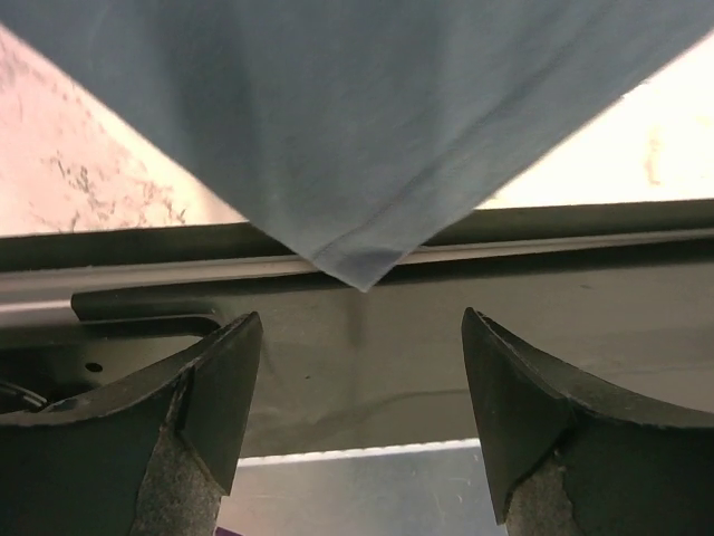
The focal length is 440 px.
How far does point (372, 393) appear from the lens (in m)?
0.205

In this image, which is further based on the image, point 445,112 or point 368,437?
point 368,437

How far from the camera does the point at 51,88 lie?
11.3cm

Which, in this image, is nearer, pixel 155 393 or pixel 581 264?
pixel 155 393

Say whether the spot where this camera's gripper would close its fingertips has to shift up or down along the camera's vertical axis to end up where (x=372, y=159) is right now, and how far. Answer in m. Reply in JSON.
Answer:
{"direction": "up", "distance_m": 0.052}

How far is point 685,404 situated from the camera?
23.3cm

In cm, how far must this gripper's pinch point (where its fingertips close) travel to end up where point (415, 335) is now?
4.2

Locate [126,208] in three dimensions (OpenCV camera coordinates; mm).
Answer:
(-75, -20, 138)

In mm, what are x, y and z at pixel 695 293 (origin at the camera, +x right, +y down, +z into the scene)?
(139, 10, 180)

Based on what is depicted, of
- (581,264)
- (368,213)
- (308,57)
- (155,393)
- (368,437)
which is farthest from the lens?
(368,437)

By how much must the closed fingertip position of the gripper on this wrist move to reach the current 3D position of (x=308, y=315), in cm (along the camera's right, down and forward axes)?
(-2.0, -0.1, 2.2)

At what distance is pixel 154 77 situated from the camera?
114 mm

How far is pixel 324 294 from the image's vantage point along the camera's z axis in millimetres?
166

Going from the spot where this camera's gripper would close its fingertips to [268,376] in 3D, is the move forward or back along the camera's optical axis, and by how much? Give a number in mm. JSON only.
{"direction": "forward", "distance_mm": 42}

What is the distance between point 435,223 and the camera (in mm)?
150

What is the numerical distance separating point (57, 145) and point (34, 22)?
0.105ft

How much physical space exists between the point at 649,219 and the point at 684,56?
0.058m

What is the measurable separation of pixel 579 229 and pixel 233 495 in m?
0.246

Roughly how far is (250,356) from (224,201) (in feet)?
0.164

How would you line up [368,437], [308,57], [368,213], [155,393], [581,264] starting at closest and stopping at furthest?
[155,393]
[308,57]
[368,213]
[581,264]
[368,437]

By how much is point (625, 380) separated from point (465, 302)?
10.6 centimetres

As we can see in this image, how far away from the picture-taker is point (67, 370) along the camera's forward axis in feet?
0.547

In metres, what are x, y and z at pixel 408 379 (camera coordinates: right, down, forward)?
(0.021, 0.050, 0.201)

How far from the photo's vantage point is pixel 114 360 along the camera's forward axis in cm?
16.5

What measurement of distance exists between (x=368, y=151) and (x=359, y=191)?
0.046 feet

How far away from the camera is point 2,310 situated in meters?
0.158
